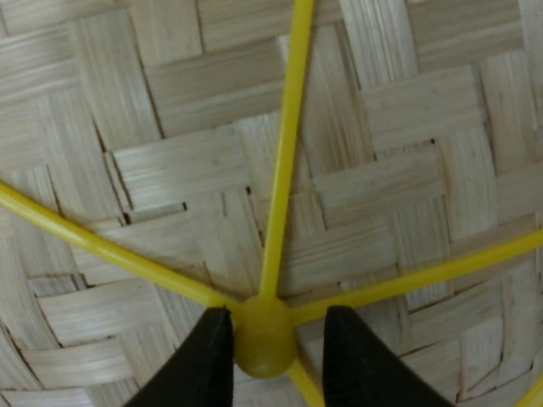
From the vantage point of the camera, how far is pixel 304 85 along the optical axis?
11.0 centimetres

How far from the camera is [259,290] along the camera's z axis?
12.2 cm

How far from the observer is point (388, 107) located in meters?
0.114

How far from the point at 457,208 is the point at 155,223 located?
0.234 feet

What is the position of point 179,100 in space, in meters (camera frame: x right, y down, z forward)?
(-0.019, -0.022, 0.108)

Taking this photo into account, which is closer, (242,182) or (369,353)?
(369,353)

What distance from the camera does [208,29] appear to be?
104 millimetres

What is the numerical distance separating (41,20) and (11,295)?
0.196ft

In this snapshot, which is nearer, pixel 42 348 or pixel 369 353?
pixel 369 353

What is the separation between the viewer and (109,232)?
0.377 ft

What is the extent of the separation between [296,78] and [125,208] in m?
0.047

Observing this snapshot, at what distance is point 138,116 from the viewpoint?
0.353 ft

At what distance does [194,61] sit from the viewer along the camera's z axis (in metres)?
0.106

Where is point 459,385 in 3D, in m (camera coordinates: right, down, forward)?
(0.051, 0.049, 0.140)

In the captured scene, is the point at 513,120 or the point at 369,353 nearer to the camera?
the point at 369,353

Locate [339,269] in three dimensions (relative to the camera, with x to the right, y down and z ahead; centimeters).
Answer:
(1.7, 1.6, 12.5)

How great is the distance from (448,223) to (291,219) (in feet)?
0.126

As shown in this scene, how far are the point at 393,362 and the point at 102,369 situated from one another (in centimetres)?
7.2

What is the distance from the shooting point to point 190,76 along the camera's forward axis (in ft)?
0.350

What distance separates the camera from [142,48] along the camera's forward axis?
0.104 meters

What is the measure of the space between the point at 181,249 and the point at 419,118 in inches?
2.42
